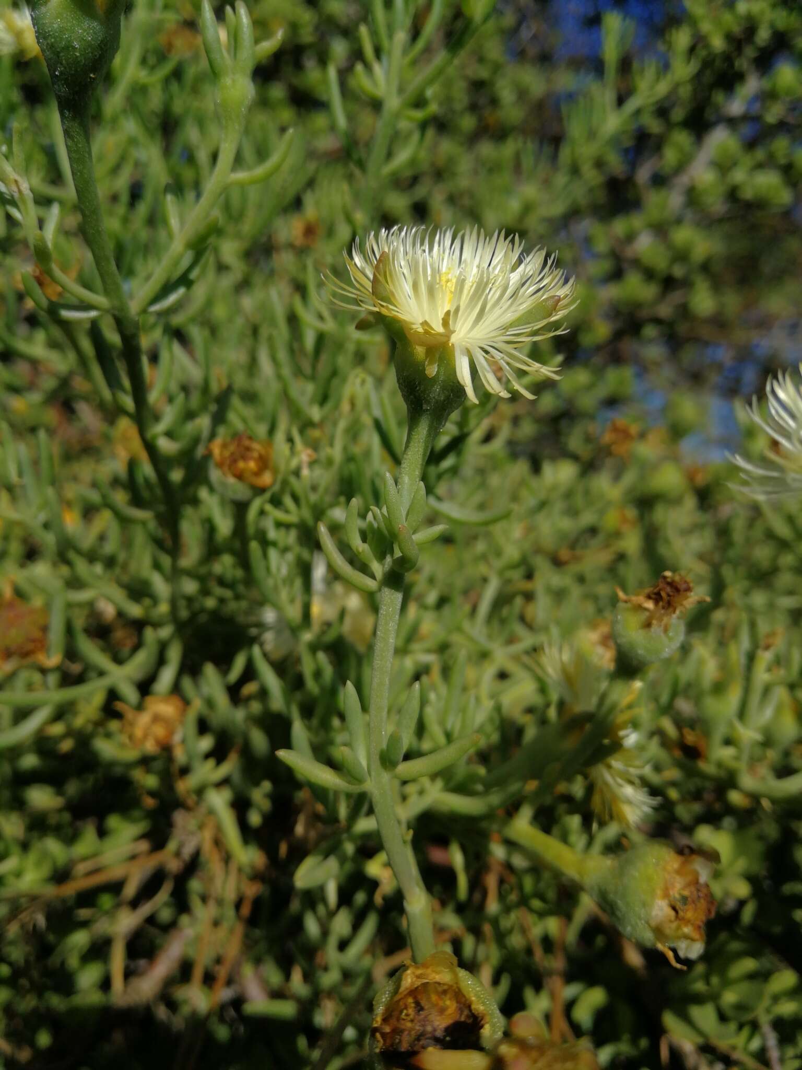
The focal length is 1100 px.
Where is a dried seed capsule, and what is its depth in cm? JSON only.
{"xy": [658, 897], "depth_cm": 15.2}
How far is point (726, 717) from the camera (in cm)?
20.2
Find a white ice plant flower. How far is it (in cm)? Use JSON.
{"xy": [462, 300], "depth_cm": 15.0}
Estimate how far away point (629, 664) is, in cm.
17.0
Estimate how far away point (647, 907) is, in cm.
15.3
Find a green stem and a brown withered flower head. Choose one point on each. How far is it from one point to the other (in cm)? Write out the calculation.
Green stem: at (381, 705), depth ≈ 14.6 cm
Brown withered flower head: at (431, 1011), depth ≈ 13.5 cm
Gap in the image plane ≈ 3.6 cm
Depth gap = 14.6 - 13.5 = 1.1 cm
Total distance = √(gap in the image plane² + depth gap²) = √(3.6² + 1.1²) = 3.8 cm
